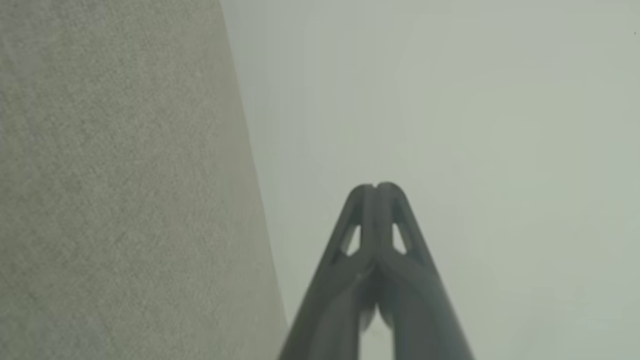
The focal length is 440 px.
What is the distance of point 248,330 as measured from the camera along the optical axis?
1.425ft

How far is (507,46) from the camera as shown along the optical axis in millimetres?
546

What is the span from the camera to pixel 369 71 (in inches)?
23.60

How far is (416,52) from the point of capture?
1.882ft

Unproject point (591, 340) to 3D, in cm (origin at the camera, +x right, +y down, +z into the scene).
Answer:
(47.8, 28.8, 72.6)

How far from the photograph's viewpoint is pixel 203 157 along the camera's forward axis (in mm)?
337

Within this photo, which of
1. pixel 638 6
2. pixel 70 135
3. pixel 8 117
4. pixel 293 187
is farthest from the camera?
pixel 293 187

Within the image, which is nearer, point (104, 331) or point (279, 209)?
point (104, 331)

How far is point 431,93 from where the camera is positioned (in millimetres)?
603

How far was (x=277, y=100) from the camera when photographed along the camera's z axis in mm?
646

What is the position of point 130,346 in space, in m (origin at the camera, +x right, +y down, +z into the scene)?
(-0.098, 0.086, 0.250)

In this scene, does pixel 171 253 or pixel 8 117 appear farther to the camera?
pixel 171 253

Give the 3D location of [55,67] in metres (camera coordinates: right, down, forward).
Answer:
(-0.108, -0.047, 0.197)

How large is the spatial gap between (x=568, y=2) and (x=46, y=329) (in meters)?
0.586

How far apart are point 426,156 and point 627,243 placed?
33.8 cm

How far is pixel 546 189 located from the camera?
603 mm

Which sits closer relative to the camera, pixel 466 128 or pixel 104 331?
pixel 104 331

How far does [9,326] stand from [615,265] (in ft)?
2.441

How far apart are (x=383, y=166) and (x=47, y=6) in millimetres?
536

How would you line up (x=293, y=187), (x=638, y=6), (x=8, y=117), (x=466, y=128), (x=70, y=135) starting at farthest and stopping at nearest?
(x=293, y=187) > (x=466, y=128) > (x=638, y=6) > (x=70, y=135) > (x=8, y=117)

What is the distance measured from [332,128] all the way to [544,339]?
0.529 metres

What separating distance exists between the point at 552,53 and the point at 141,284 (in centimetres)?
53.3

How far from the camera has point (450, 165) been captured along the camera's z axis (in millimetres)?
657
